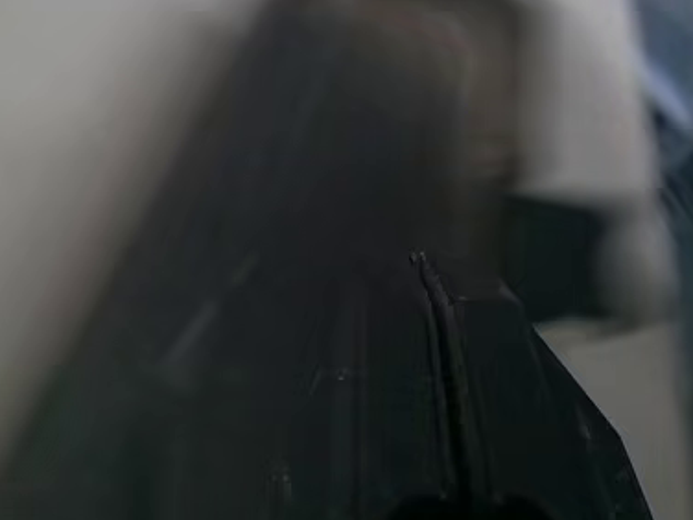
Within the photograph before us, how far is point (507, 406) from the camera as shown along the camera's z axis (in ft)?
0.21

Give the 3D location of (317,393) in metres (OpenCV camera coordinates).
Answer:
(-0.003, 0.012, 0.066)

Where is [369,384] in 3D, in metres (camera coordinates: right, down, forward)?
(0.002, 0.011, 0.066)

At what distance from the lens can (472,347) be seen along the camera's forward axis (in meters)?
0.07

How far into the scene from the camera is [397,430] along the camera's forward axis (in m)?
0.06

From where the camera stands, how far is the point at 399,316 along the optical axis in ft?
0.24

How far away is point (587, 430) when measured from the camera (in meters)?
0.06

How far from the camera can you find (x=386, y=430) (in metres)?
0.06

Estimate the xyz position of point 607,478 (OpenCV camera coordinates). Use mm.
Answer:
(21, 18, 61)

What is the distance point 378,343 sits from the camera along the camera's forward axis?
0.229ft

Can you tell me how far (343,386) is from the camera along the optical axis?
0.217 ft

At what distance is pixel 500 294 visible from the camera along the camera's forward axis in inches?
3.01
